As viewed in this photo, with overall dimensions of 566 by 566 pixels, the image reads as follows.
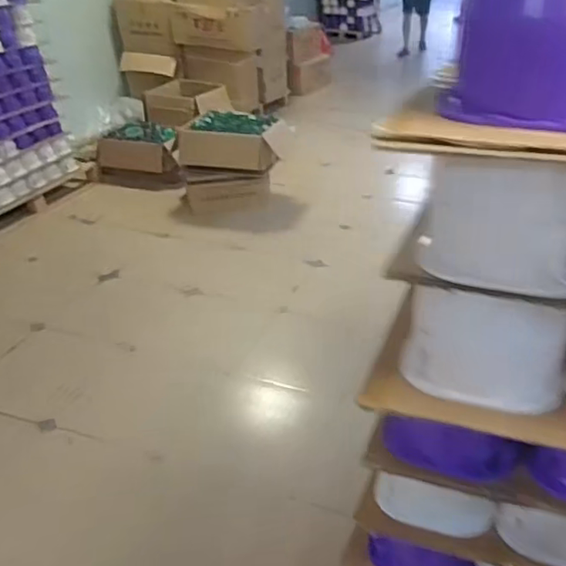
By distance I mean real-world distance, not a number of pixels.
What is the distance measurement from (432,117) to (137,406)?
2291 mm

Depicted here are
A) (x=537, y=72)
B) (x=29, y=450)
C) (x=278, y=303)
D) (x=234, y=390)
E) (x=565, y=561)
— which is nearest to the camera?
(x=537, y=72)

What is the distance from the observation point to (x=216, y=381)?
2.52 metres

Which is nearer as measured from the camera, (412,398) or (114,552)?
(412,398)

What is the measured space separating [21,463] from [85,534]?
1.232ft

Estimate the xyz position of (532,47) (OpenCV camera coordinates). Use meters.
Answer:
(0.149, -0.136, 0.326)

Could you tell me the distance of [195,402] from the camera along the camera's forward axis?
2.46 metres

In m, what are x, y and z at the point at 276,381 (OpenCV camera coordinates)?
(-0.023, 0.482, 2.512)

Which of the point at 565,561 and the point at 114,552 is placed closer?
the point at 565,561

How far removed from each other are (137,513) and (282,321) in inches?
42.74

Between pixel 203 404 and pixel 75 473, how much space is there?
0.57 meters

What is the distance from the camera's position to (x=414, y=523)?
565mm

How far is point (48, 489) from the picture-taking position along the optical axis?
7.112 feet

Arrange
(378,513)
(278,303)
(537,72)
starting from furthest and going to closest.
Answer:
1. (278,303)
2. (378,513)
3. (537,72)

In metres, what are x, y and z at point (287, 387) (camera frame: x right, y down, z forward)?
(0.026, 0.490, 2.402)

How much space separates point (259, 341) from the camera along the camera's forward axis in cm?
260.6

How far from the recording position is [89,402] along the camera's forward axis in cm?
236.7

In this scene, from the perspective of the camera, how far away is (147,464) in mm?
2364

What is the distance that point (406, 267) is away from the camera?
0.40 m

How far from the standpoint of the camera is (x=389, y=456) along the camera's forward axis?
506 mm

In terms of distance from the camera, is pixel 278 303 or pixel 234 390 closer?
pixel 234 390

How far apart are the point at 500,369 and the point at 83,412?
88.01 inches

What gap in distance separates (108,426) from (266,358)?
0.74 m
